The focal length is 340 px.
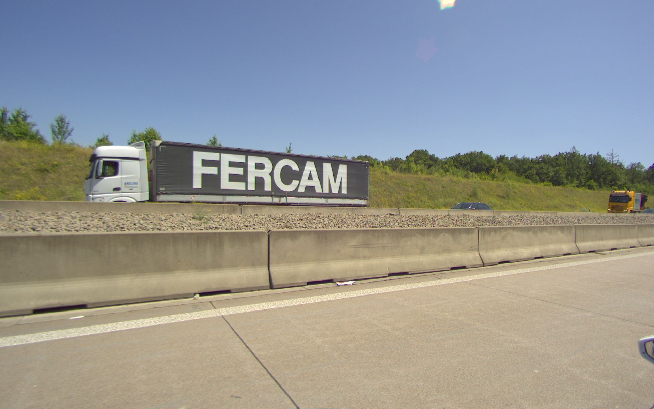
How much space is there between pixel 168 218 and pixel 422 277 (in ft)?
18.6

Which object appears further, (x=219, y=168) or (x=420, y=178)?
(x=420, y=178)

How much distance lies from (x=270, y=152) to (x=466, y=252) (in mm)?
13850

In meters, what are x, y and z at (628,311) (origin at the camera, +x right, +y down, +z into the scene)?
(4.50, 1.51, 5.05)

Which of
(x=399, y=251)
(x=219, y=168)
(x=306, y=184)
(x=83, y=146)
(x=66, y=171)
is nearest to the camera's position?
(x=399, y=251)

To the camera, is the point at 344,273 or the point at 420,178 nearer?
the point at 344,273

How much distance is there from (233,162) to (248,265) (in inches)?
549

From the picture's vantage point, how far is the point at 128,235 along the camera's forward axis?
5127 millimetres

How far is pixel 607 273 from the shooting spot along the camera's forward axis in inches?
316

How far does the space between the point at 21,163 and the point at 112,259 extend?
2860 cm

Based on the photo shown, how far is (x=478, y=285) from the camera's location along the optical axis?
6.47m

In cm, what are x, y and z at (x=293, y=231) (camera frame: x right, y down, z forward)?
(-69, 45, 646)

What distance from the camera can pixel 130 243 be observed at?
514 centimetres

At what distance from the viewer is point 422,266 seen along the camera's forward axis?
26.2ft

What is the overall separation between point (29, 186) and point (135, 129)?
1276 centimetres

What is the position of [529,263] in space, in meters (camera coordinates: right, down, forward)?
(5.53, 1.51, 9.29)

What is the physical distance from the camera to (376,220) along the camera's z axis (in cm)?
982

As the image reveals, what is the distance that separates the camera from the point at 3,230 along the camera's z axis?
17.5 feet

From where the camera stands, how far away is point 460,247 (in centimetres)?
890

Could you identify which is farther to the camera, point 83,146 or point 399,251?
point 83,146

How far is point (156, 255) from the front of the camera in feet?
17.4

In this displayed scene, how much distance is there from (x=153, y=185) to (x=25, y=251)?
13305 millimetres

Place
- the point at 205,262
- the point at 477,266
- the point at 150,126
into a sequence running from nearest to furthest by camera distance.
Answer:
the point at 205,262 → the point at 477,266 → the point at 150,126
